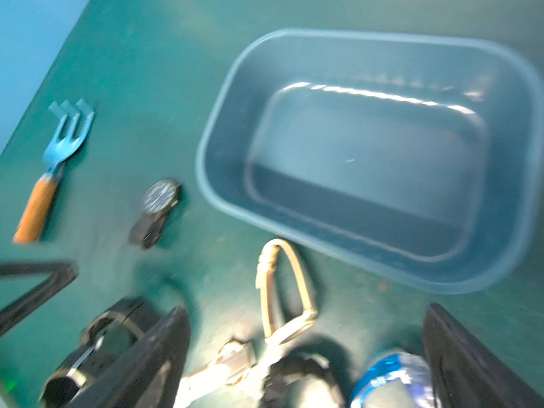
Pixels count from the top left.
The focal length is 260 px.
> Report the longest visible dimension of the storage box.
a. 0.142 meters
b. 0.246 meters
b. 0.246 meters
